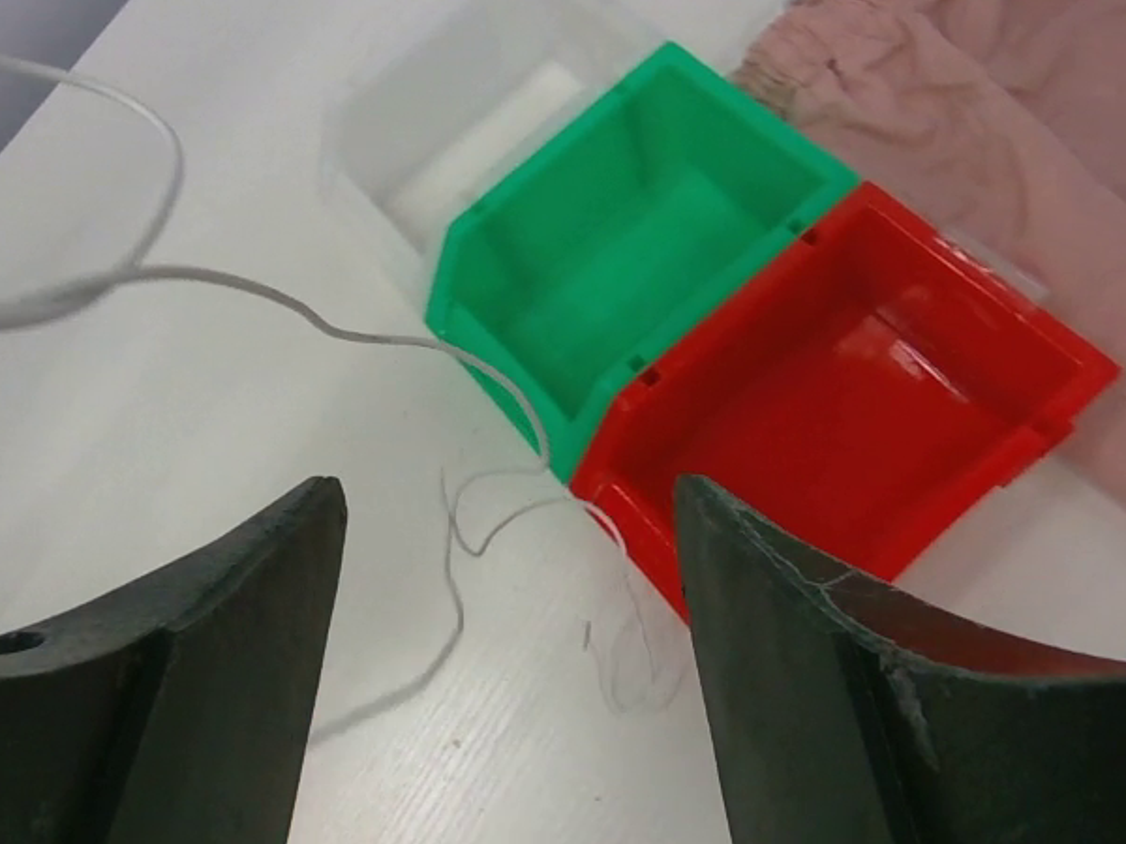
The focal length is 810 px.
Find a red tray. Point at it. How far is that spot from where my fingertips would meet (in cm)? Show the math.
Where the fingertips would meet: at (503, 490), depth ≈ 15.0 cm
Red tray: at (877, 381), depth ≈ 38.0 cm
Ahead = object depth - fingertip depth = 38.0 - 15.0 = 23.0 cm
Right of the fingertips ≈ 17.3 cm
Down from the fingertips ≈ -2.5 cm
Distance = sqrt(ahead^2 + right^2 + down^2) = sqrt(23.0^2 + 17.3^2 + (-2.5)^2) = 28.9 cm
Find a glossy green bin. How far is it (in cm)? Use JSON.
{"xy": [635, 222], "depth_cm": 44.7}
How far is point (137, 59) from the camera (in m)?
0.622
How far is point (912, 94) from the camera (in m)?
0.379
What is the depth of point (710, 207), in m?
0.437
